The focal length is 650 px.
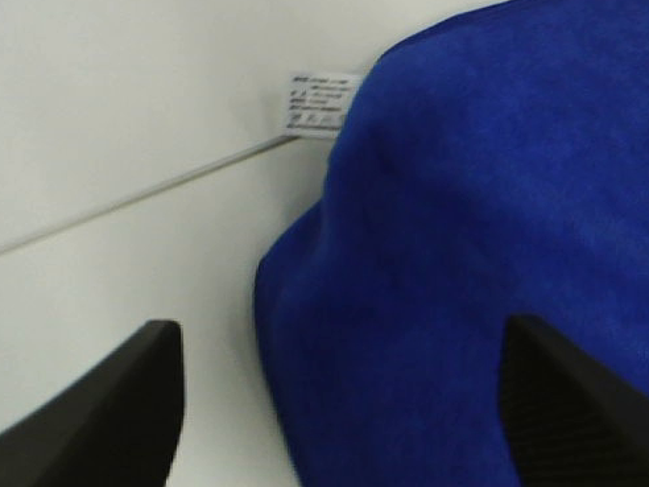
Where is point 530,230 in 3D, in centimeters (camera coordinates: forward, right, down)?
(24.1, 7.7, -0.5)

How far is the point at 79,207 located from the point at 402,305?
0.424 feet

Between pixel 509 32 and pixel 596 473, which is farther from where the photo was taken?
pixel 509 32

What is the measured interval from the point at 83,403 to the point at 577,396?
0.217 ft

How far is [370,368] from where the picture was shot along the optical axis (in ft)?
0.759

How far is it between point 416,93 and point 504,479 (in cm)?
14.2

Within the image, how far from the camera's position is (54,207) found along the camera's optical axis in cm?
25.5

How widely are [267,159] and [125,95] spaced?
6.3 cm

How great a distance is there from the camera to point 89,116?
26.1 centimetres

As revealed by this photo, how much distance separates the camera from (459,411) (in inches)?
9.07

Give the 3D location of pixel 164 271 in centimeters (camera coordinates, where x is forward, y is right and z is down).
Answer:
(25.0, -6.1, 1.0)

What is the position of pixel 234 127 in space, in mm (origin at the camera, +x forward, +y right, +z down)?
(259, -36, -47)

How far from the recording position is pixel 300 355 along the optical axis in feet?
0.770

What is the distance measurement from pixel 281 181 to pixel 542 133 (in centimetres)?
10.4

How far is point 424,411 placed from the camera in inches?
9.04

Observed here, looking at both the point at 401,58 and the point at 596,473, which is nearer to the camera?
the point at 596,473

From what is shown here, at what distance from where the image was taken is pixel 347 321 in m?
0.234

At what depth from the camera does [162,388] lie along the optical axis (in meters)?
0.109

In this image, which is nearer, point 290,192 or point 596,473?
point 596,473

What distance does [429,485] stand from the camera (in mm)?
227
